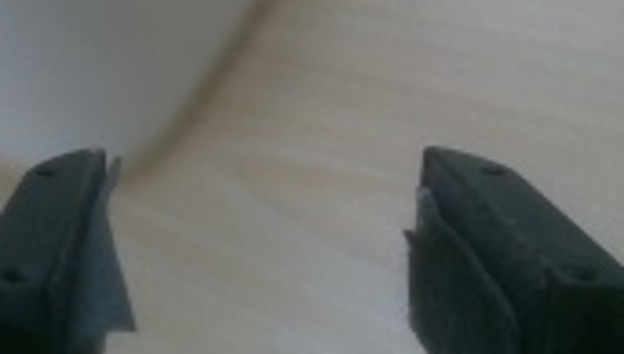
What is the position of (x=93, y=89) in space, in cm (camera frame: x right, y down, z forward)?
(-5.4, -2.1, 18.8)

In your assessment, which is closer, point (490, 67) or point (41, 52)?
point (41, 52)

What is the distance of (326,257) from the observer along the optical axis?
0.648 ft

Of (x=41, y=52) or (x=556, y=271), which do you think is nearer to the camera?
(x=556, y=271)

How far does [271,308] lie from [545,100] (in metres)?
0.089

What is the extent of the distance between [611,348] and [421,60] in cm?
15.4

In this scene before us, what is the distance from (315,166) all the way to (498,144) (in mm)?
46

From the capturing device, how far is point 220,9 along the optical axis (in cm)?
21.3

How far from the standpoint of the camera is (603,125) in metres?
0.211

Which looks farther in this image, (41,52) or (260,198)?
(260,198)

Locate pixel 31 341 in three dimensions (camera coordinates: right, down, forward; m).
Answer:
(-0.025, 0.015, 0.068)

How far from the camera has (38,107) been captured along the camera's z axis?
0.188 metres

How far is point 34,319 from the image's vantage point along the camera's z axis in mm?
68

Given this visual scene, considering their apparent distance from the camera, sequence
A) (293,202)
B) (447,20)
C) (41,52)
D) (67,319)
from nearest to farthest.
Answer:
1. (67,319)
2. (41,52)
3. (293,202)
4. (447,20)

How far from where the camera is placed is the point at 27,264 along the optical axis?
0.240 feet

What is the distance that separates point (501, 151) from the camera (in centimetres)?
20.8

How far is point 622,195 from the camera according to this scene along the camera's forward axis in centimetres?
20.1

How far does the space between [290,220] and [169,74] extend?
4.9 centimetres

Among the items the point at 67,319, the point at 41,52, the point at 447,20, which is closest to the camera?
the point at 67,319

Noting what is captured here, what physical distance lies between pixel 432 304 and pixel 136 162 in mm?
133

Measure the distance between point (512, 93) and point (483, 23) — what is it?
24mm

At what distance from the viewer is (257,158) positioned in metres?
0.212

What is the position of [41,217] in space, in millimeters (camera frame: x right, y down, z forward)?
(-29, 4, 83)
